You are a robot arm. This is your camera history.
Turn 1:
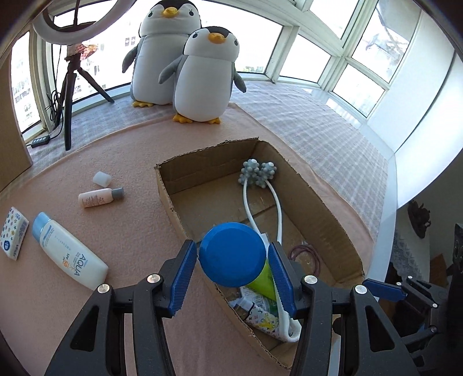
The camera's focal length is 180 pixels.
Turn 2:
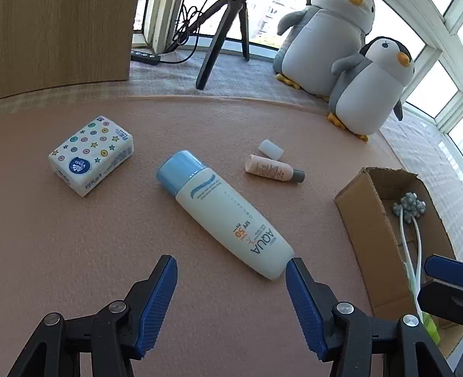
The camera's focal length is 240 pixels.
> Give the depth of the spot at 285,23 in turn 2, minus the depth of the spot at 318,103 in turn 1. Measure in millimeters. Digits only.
-362
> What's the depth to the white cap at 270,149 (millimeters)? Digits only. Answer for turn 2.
292
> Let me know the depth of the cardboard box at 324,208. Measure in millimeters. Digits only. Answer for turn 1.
220
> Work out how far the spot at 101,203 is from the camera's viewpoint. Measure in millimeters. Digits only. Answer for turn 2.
196
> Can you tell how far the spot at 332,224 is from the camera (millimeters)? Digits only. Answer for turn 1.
214
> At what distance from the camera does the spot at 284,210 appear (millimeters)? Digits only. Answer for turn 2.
255
